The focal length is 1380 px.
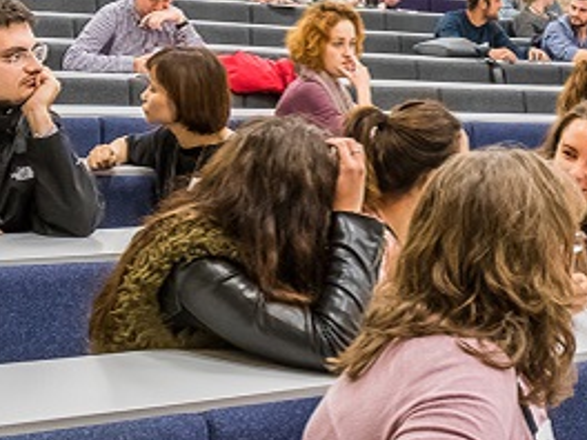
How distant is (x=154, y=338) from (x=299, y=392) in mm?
330

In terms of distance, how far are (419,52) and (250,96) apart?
10.3 feet

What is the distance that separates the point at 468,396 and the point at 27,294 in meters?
1.39

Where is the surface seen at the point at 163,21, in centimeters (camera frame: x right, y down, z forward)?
(-56, -86, 595)

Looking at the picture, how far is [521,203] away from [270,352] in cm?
62

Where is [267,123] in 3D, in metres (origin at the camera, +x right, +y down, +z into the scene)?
(-0.04, -0.15, 2.17)

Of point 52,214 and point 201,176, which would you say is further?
point 52,214

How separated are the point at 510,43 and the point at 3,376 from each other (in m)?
7.10

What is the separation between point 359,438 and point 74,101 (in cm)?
406

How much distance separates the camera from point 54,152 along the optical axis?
3183 mm

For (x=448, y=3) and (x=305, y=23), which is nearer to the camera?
(x=305, y=23)

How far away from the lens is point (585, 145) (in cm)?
305

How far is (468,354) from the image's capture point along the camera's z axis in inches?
62.5

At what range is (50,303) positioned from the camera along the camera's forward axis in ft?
9.08

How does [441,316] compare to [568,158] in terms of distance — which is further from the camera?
[568,158]

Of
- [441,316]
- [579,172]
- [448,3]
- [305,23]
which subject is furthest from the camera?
[448,3]

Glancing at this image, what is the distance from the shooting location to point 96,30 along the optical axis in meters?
6.01

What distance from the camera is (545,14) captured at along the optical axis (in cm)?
964

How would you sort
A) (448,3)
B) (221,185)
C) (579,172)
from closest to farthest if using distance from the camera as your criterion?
(221,185), (579,172), (448,3)

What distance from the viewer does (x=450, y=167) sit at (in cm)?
174

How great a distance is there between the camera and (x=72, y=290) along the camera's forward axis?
280cm

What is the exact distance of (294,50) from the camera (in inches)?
200

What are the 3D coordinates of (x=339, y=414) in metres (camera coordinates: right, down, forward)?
(0.05, 0.23, 1.62)
